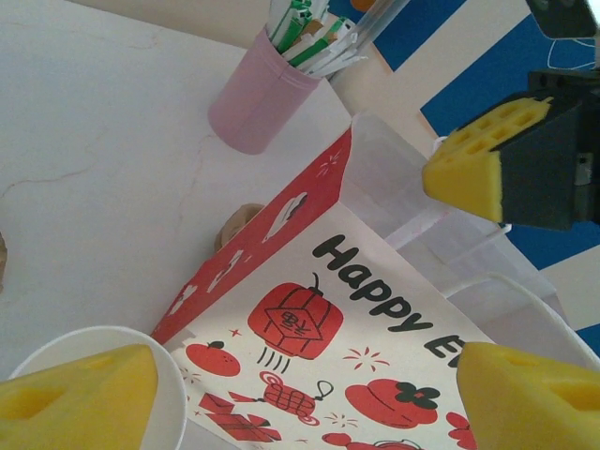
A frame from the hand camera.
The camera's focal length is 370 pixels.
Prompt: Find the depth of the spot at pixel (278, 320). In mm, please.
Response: 199 mm

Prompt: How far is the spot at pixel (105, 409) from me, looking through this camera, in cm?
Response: 7.2 cm

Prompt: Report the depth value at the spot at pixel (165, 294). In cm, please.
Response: 36.7 cm

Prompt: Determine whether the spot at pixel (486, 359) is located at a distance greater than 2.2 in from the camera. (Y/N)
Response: Y

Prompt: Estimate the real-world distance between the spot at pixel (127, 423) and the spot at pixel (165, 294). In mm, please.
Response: 304 mm

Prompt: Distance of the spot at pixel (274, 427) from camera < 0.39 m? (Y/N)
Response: Y

